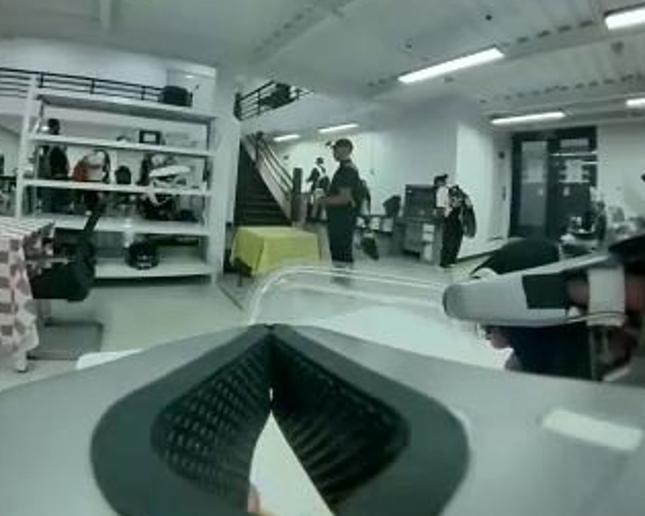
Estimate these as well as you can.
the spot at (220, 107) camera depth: 3.34 m
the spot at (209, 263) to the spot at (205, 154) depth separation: 0.49 m
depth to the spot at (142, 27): 2.46 m
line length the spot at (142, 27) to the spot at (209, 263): 2.92 m
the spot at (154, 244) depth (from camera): 2.98 m
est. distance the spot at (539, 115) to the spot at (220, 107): 5.18 m
